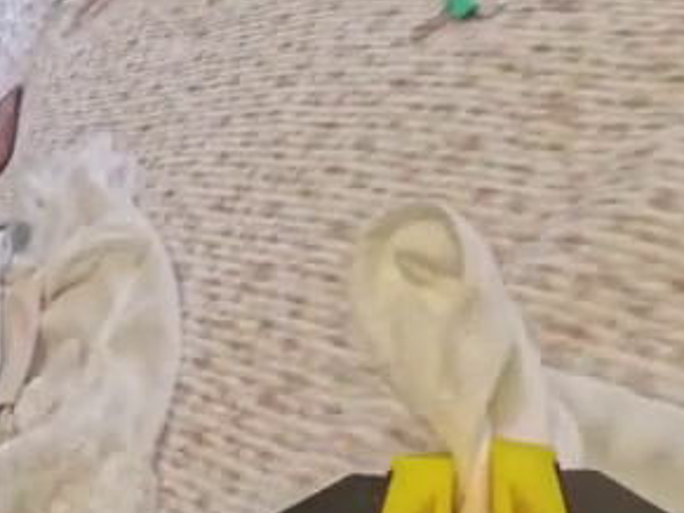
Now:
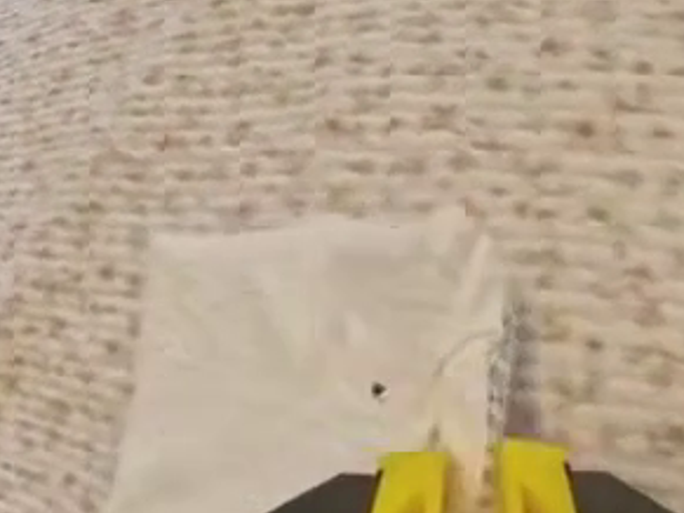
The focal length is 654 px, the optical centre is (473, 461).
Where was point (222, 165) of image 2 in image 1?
out of view
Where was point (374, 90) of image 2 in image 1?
out of view
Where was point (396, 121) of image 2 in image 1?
out of view
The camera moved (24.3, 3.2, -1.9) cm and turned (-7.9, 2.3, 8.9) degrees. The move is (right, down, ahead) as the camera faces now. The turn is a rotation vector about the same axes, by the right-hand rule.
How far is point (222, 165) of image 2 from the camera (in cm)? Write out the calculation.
Same point in image 1: out of view, so can't triangulate
Estimated depth ≈ 30.1 cm
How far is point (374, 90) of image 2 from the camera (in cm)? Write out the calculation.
Same point in image 1: out of view, so can't triangulate
Estimated depth ≈ 27.1 cm
